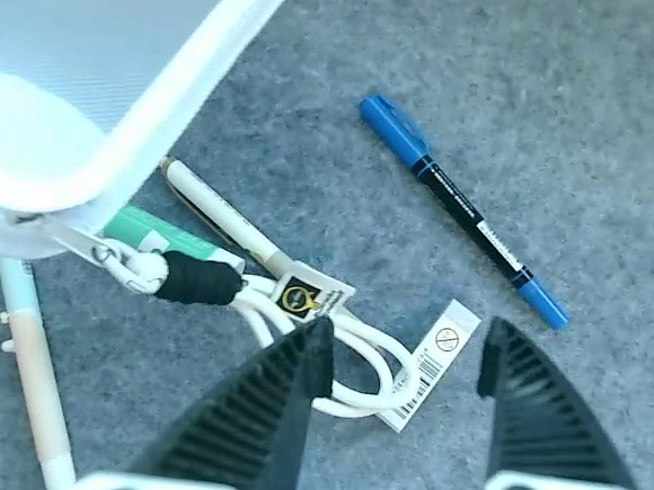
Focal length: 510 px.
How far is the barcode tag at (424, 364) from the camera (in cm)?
21.6
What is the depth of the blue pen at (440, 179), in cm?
23.9
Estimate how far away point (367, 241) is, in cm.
24.3
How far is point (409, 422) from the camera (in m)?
0.231
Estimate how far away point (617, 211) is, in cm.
25.0
